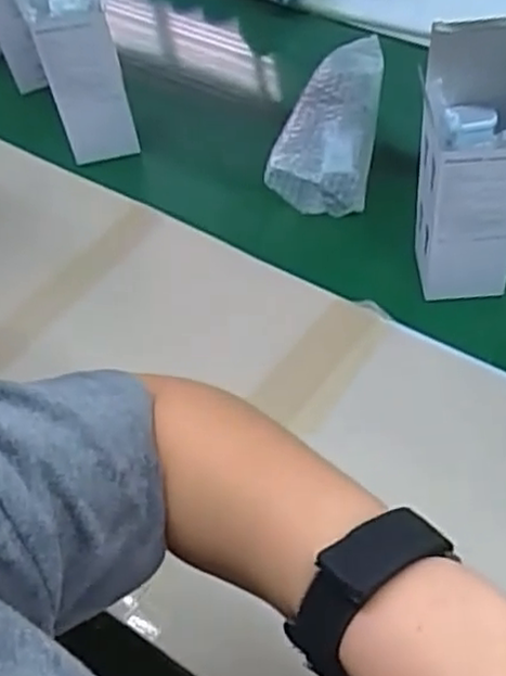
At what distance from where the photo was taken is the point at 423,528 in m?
0.246

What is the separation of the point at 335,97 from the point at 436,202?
0.788 feet

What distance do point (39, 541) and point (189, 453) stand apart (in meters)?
0.070

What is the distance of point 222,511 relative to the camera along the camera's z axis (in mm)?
271

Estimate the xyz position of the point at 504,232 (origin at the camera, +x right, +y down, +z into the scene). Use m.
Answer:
(0.213, -0.088, 0.641)

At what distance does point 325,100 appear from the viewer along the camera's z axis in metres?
0.815

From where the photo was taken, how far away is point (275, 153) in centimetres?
78.7

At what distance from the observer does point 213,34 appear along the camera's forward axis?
3.982 feet

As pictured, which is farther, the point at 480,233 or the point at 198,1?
the point at 198,1

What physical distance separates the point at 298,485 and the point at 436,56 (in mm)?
436

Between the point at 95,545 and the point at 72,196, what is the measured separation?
25.74 inches

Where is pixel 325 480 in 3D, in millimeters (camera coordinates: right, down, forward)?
(27, 53, 278)

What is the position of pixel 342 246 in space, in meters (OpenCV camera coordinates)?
(0.096, -0.094, 0.810)

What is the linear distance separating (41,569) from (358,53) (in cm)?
74.2

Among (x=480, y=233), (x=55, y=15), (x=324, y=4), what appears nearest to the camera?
(x=480, y=233)

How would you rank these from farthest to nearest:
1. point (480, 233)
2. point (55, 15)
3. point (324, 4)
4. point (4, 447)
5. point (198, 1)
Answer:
point (198, 1)
point (324, 4)
point (55, 15)
point (480, 233)
point (4, 447)

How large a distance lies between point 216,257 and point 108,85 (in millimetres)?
238

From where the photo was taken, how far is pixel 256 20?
3.764 feet

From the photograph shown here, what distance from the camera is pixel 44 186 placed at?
2.874 ft

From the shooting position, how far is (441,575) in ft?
0.745

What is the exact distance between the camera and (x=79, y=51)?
82.0 centimetres

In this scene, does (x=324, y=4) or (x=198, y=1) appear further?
(x=198, y=1)
